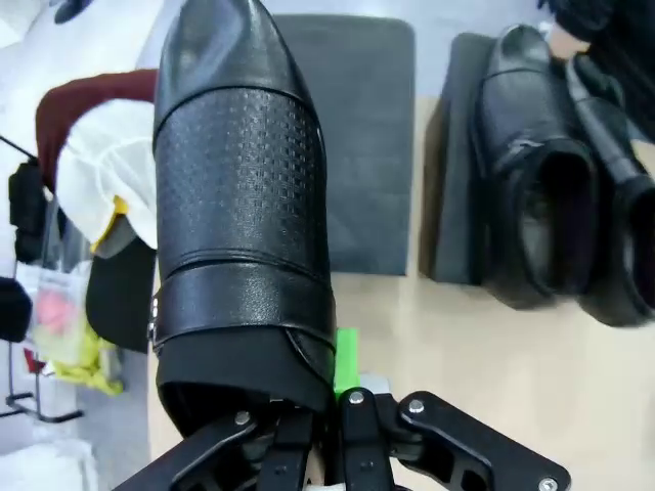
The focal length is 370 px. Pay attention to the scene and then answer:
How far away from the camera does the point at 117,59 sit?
157.5 cm

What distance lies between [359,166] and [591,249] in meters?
0.206

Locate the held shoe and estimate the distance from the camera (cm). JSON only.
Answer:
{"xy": [239, 193], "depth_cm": 11.2}

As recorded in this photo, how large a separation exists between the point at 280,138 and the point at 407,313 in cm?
30.0

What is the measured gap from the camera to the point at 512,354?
37.2 cm

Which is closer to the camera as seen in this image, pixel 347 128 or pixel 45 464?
pixel 347 128

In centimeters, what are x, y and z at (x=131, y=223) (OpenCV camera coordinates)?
(-52.9, -7.6, 89.1)

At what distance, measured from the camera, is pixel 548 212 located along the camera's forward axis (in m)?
0.254

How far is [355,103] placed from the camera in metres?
0.321

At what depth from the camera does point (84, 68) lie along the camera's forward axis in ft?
5.205

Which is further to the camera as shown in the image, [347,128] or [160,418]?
[160,418]

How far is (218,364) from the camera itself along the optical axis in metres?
0.095

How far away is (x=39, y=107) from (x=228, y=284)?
866 mm

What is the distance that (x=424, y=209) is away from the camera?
400 millimetres

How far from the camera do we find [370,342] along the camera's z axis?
1.252ft

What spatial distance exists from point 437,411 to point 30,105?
2527 millimetres

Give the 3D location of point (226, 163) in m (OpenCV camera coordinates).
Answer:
(-0.033, -0.028, 0.113)
